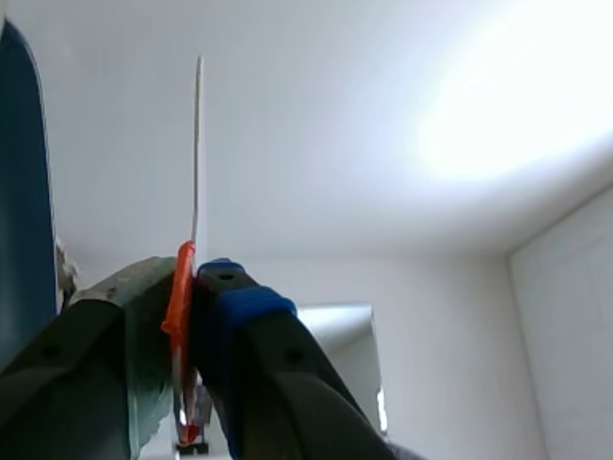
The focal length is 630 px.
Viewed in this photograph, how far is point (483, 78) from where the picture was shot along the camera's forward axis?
169.0cm

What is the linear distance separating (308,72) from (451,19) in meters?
0.35

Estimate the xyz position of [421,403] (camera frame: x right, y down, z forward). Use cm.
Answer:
(50.8, 77.7, 279.7)

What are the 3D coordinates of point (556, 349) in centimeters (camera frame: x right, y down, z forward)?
(106.1, 51.3, 272.5)

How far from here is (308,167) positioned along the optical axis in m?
2.07

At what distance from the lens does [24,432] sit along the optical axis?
6.9 centimetres

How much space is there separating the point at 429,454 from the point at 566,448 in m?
0.56

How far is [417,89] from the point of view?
67.18 inches

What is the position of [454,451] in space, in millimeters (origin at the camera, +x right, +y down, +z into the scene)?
(647, 973, 2742)

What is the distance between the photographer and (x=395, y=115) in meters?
1.82

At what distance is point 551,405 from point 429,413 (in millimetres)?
522

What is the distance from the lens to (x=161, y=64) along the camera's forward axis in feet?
4.87

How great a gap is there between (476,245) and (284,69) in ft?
5.45

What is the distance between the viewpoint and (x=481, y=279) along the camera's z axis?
9.975ft

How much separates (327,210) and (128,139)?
889mm

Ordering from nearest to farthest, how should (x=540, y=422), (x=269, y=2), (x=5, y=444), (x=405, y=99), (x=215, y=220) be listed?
1. (x=5, y=444)
2. (x=269, y=2)
3. (x=405, y=99)
4. (x=215, y=220)
5. (x=540, y=422)

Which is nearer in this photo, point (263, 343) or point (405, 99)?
point (263, 343)

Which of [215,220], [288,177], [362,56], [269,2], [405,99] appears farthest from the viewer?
[215,220]

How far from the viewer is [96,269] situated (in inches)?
107.09

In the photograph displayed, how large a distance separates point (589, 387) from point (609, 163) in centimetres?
90.4

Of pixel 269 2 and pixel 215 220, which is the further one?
pixel 215 220

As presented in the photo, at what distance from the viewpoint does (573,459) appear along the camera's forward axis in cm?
261.8

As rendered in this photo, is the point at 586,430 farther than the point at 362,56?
Yes
